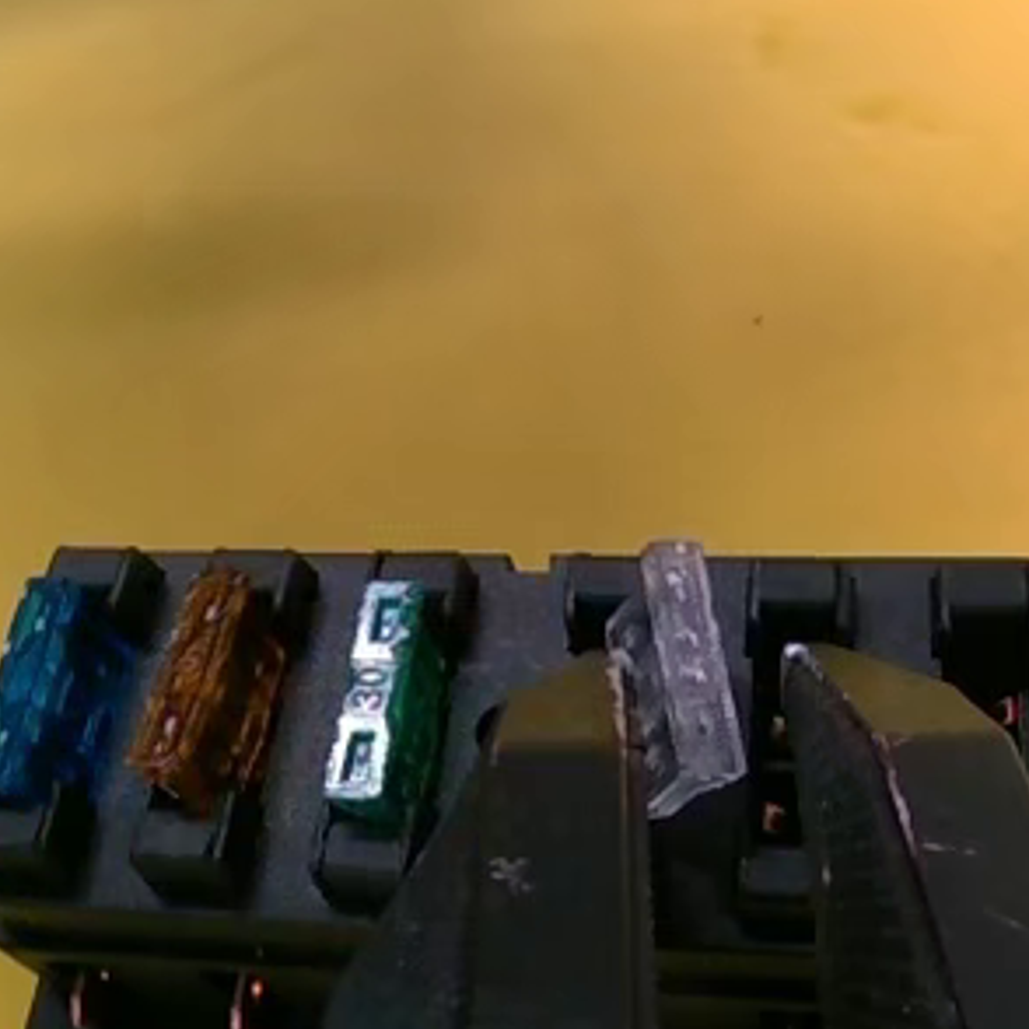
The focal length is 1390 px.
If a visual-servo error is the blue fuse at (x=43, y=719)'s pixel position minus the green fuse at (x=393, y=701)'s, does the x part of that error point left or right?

left

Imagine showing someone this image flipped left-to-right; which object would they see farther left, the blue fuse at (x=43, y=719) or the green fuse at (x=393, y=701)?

the green fuse

